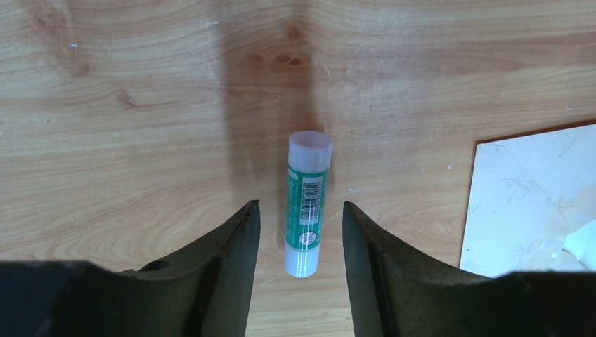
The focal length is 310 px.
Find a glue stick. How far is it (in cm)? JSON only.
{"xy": [311, 144], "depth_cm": 13.4}
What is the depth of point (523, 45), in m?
0.130
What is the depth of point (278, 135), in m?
0.146
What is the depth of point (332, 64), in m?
0.130
